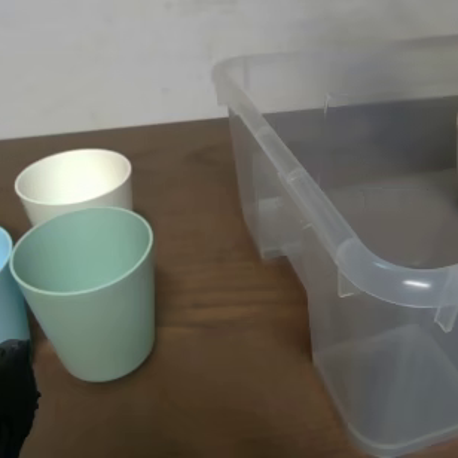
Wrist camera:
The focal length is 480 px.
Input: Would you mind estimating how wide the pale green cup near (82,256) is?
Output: 66 mm
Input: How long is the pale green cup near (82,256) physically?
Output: 101 mm
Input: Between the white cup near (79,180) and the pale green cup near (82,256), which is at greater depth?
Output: The white cup
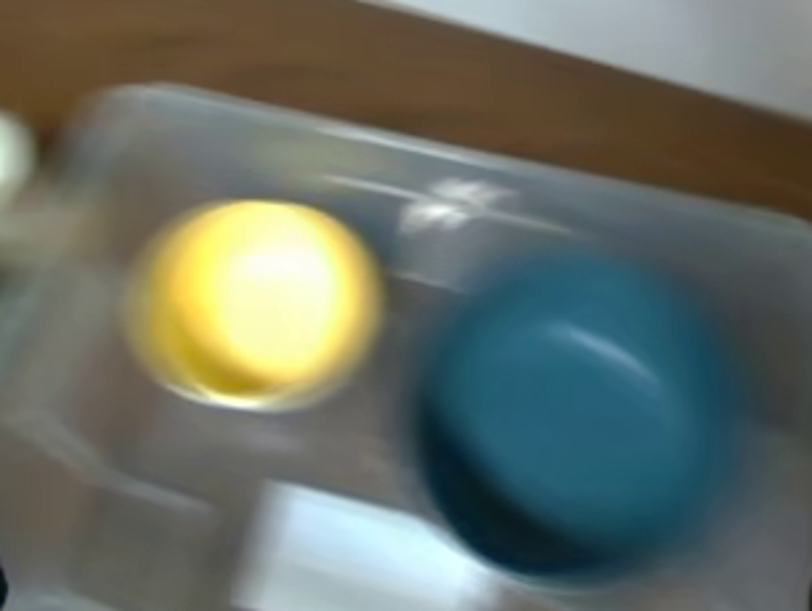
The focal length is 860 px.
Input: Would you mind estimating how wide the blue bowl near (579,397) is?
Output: 150 mm
